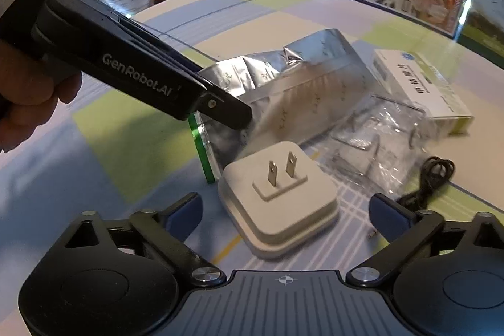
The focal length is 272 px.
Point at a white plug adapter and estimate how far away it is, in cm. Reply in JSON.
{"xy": [283, 195], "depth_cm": 15.1}
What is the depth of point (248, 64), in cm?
19.6
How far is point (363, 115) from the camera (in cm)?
21.8
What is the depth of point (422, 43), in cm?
38.2
